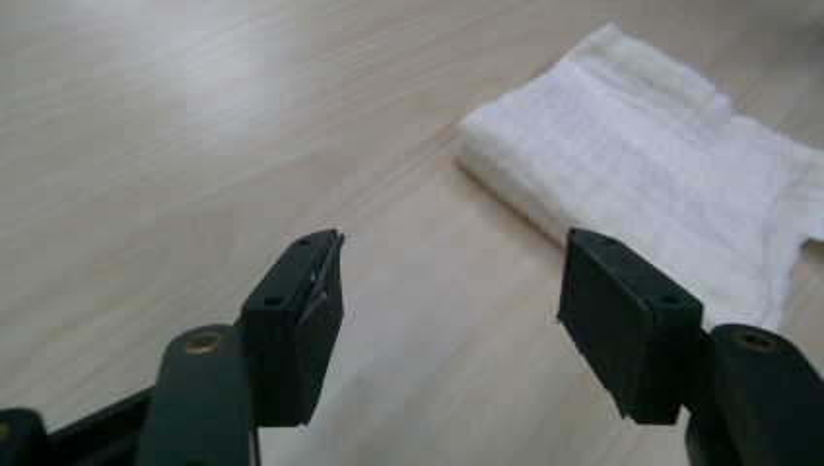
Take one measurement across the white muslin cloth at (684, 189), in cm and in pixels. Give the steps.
True span ~ 16.1 cm
Edges: (512, 91), (797, 254)
Span in pixels = sqrt((797 - 512)**2 + (254 - 91)**2) = 328 px
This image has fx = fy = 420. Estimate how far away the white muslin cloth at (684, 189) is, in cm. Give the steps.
Distance = focal length * true span / span in pixels = 420 * 16.1 / 328 = 20.6 cm
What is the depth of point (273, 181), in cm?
19.4
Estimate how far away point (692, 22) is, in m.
0.32
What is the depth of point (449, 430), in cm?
14.7
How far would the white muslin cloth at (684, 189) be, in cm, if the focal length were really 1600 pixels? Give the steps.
Distance = focal length * true span / span in pixels = 1600 * 16.1 / 328 = 78.5 cm
